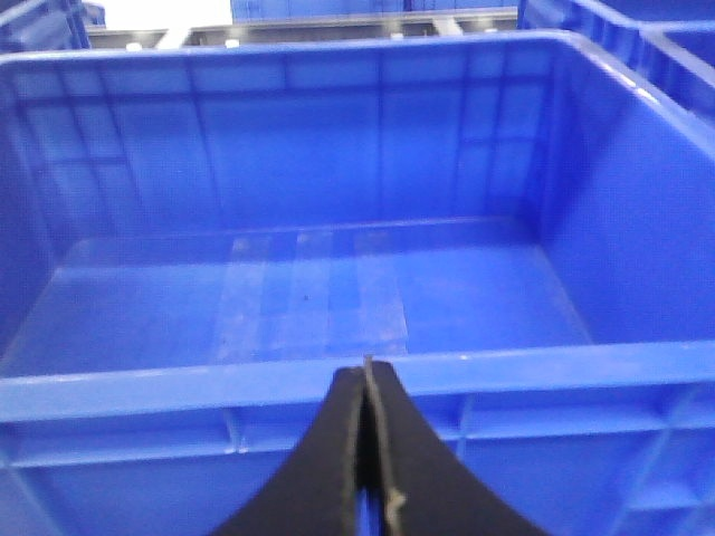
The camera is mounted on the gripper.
the point at (108, 145) distance from viewpoint: 41.3 cm
depth at the point at (297, 370): 14.3 cm
closer one (the point at (6, 333), the point at (476, 437)): the point at (476, 437)
measured depth of the point at (474, 511): 6.5 cm
camera range to the point at (516, 424): 15.7 cm
depth reading for the point at (631, 108): 30.6 cm
distance between the point at (108, 145) and the point at (474, 511): 41.9 cm
